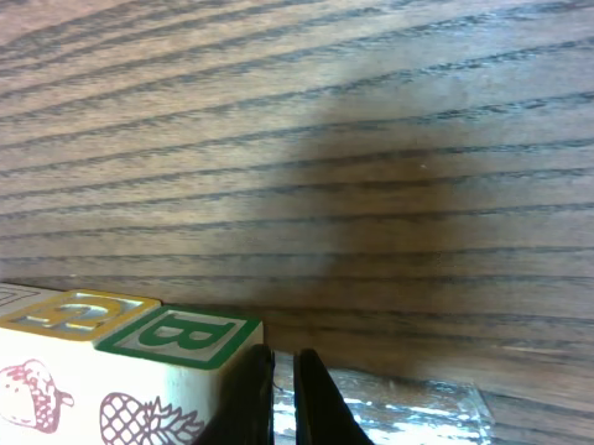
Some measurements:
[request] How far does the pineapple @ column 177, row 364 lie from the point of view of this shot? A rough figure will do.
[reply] 0.08 m.
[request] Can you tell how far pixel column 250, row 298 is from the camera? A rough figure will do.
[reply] Maybe 0.11 m.
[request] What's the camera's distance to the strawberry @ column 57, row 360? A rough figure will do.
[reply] The depth is 0.09 m.
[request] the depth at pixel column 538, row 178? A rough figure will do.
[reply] Close to 0.09 m.
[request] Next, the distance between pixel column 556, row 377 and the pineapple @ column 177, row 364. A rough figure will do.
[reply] It's about 0.08 m.
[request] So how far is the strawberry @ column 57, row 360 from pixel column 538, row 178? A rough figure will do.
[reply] Around 0.11 m.
